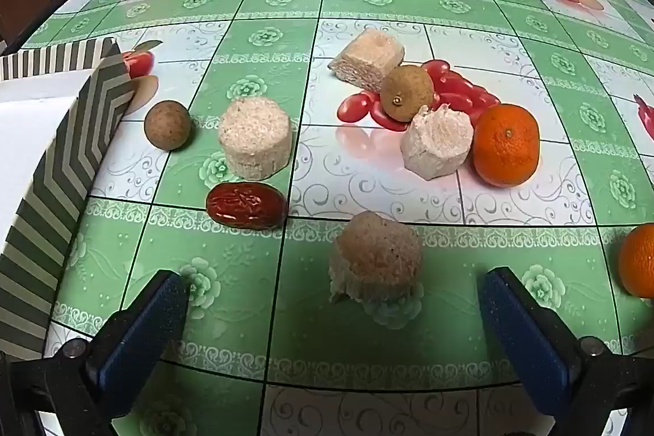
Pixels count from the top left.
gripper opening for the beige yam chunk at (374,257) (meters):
0.03
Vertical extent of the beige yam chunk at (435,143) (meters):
0.02
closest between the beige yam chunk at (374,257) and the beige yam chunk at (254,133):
beige yam chunk at (374,257)
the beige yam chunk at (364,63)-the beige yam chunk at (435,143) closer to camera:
beige yam chunk at (435,143)
